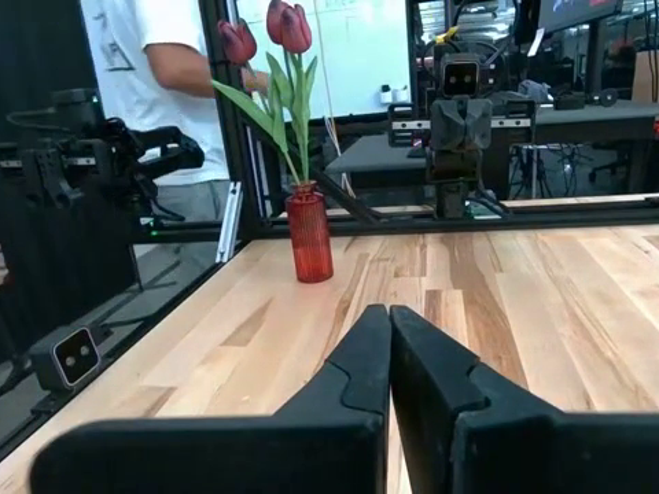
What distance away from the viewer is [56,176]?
27.45 inches

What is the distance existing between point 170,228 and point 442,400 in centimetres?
89.1

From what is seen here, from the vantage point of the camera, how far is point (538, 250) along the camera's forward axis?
0.620 m

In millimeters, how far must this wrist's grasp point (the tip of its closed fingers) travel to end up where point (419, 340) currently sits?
26

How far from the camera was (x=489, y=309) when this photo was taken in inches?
19.01

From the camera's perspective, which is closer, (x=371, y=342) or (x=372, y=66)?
(x=371, y=342)

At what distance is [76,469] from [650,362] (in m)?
0.445

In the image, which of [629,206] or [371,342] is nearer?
[371,342]

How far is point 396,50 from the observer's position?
3047mm

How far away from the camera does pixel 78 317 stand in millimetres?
2524

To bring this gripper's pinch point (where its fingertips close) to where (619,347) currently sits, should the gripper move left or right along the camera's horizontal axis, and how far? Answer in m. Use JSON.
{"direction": "right", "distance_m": 0.247}

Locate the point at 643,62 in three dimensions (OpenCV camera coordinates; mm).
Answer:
(1536, -905, 2081)

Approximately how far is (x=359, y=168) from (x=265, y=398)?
775mm

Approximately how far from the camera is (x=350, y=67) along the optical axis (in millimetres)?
3153

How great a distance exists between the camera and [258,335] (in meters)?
0.490

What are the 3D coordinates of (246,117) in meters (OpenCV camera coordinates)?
(-0.141, -0.222, 0.771)

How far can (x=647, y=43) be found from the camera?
214.1cm

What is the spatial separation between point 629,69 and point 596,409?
2689 millimetres

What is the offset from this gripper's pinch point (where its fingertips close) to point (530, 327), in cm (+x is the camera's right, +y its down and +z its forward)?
(18.6, 6.2, 32.8)

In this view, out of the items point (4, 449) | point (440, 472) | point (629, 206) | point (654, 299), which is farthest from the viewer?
point (629, 206)

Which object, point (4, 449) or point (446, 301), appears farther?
point (446, 301)

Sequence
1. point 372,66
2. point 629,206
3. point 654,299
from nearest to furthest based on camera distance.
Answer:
point 654,299 → point 629,206 → point 372,66

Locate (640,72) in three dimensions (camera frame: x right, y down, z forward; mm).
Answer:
(1535, -865, 2100)

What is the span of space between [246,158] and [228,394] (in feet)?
1.584

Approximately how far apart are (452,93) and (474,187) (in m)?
0.234

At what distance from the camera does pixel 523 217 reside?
28.66 inches

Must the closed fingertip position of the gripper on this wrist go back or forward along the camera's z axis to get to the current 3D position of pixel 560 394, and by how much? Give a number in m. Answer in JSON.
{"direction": "forward", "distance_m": 0.234}
